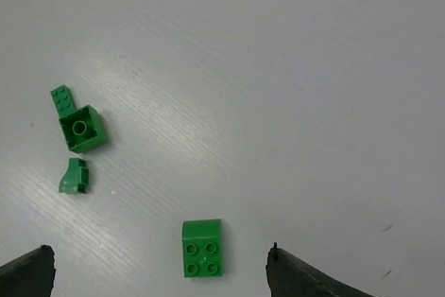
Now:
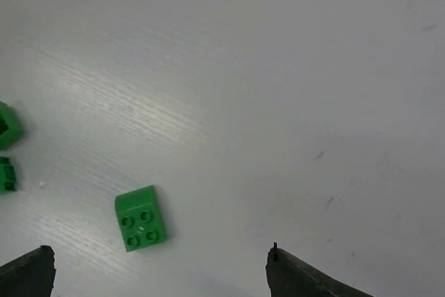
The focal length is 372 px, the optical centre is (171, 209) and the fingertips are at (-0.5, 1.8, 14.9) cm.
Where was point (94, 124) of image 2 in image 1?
[176, 149]
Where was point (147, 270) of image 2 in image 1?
out of view
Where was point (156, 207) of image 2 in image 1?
[220, 241]
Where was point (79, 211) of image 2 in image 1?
[143, 226]
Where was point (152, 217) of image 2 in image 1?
[217, 250]
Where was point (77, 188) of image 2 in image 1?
[146, 205]
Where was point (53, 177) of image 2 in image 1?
[125, 189]
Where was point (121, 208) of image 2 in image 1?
[188, 235]
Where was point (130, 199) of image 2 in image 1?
[198, 227]
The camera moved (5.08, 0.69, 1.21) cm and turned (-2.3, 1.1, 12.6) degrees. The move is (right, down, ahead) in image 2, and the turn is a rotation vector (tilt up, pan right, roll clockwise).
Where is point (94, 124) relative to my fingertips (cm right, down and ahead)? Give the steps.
Same point in image 1: (176, 149)
Lens distortion: small
With the camera's turn undone = (176, 149) rotated by (2.3, -1.1, -12.6) degrees = (154, 135)
Parallax in x = 154 - 94 = 60 px
Pixels from centre = 154 - 171 = -17 px
Depth = (focal length × move right - pixels from centre × move ahead) / parallax = (372 × 5.08 - (-17) × 1.21) / 60 = (1889.76 - (-20.57)) / 60 = 1910.33 / 60 = 31.8 cm
Right of the camera = (x - centre x) × depth / focal length = (94 - 171) × 31.8 / 372 = -6.6 cm
Down from the camera = (y - centre y) × depth / focal length = (124 - 209) × 31.8 / 372 = -7.3 cm
From the fingertips = (right, down, depth) - fingertips = (-6.6, -7.3, 31.8) - (-0.5, 1.8, 14.9) = (-6.1, -9.1, 16.9) cm
Would the fingertips close on that exact spot? no
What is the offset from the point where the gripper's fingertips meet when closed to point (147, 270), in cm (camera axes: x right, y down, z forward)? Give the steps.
Same point in image 1: out of view, so can't triangulate
Depth ≈ 31.3 cm
Right of the camera = (x - centre x) × depth / focal length = (147 - 171) × 31.3 / 372 = -2.0 cm
Down from the camera = (y - centre y) × depth / focal length = (270 - 209) × 31.3 / 372 = 5.1 cm
From the fingertips = (right, down, depth) - fingertips = (-2.0, 5.1, 31.3) - (-0.5, 1.8, 14.9) = (-1.5, 3.3, 16.4) cm
Would the fingertips close on that exact spot? no
